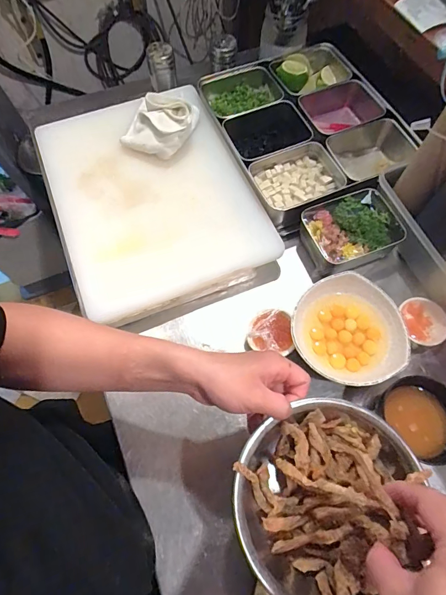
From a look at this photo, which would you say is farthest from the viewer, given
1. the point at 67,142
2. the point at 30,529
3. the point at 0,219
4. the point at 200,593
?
the point at 0,219

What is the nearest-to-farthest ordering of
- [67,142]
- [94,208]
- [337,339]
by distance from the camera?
1. [337,339]
2. [94,208]
3. [67,142]

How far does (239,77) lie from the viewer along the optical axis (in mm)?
676

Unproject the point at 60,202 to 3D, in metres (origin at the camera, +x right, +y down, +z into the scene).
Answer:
(-0.254, -0.149, 0.561)

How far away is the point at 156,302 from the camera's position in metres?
0.51

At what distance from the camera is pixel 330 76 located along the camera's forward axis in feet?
2.31

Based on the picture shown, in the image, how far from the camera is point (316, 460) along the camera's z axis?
339mm

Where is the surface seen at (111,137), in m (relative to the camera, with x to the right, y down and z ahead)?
(-0.186, -0.266, 0.598)

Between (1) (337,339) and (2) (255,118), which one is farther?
(2) (255,118)

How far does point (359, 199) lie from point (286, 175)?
0.404ft

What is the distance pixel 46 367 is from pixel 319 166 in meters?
0.51

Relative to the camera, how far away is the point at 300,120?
63.4 cm

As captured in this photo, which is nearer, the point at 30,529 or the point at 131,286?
the point at 30,529

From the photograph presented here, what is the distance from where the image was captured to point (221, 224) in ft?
1.80

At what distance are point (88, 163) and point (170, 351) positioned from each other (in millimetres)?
403

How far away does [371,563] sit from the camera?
246 mm

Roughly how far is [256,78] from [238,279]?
413 millimetres

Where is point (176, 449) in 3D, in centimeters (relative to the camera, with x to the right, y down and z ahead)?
(-5.9, 19.4, 45.9)

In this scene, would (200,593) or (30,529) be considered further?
(200,593)

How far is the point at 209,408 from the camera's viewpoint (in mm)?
480

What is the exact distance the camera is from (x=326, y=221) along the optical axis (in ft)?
1.80

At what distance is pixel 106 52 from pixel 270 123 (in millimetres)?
739

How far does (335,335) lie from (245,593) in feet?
1.05
